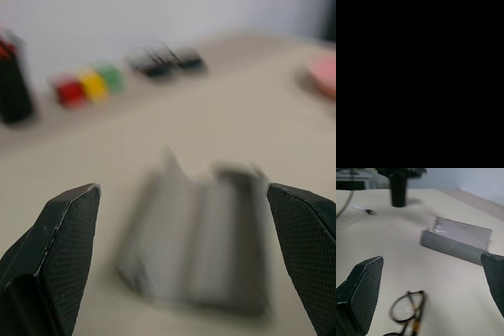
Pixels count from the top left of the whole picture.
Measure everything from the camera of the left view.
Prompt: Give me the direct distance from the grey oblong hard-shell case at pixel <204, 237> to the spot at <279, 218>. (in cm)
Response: 16.6 centimeters

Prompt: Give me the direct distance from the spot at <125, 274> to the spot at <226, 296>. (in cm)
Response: 8.3 centimeters

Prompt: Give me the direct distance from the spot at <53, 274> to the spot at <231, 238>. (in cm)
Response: 21.3 centimeters

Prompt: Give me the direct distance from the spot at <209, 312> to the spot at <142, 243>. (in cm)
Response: 8.1 centimeters

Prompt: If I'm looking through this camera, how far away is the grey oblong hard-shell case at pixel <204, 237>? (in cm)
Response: 25.5 centimeters

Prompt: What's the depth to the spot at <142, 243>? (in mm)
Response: 250 millimeters

